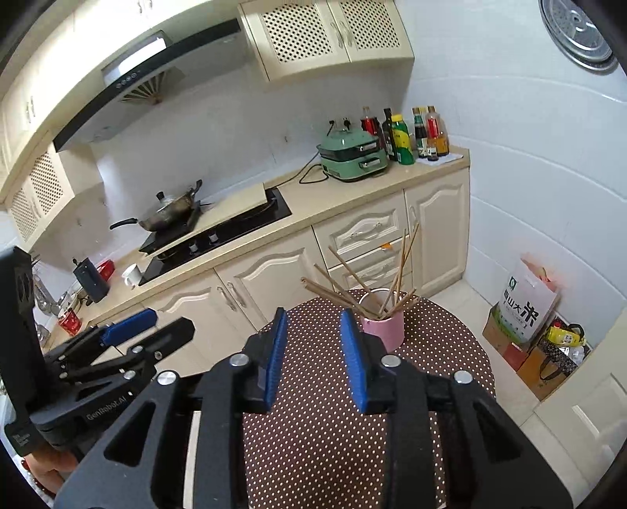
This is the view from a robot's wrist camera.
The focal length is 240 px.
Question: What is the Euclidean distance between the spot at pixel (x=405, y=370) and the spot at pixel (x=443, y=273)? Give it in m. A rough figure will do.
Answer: About 1.35 meters.

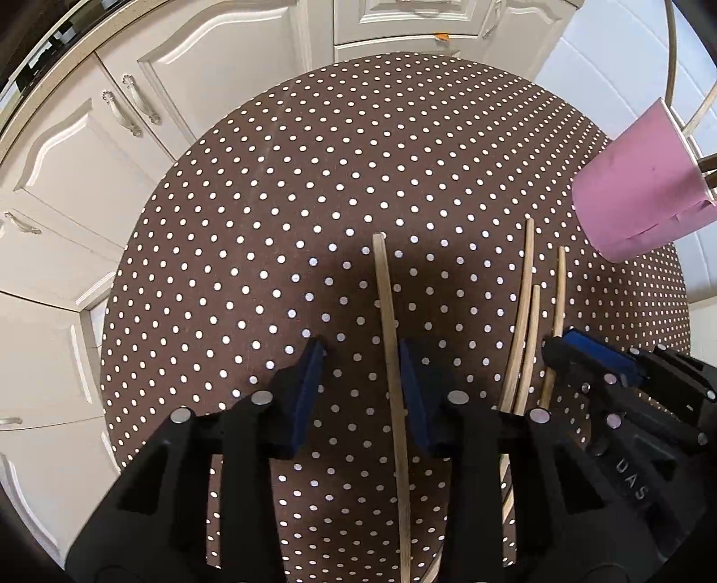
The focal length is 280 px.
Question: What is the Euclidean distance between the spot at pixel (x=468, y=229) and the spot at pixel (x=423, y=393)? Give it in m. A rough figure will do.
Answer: About 0.09 meters.

